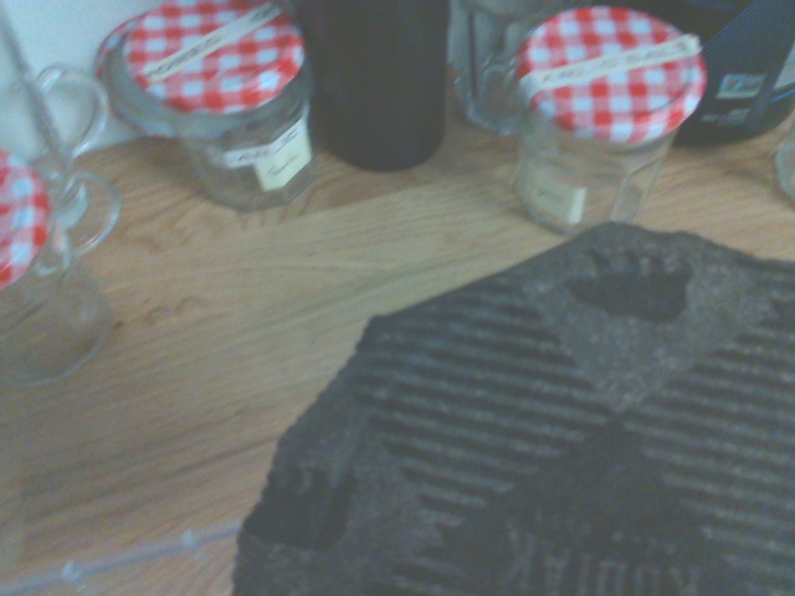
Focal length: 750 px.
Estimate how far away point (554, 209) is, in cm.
39.3
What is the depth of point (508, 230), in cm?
40.9
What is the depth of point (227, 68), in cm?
35.1
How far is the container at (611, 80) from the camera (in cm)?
33.3
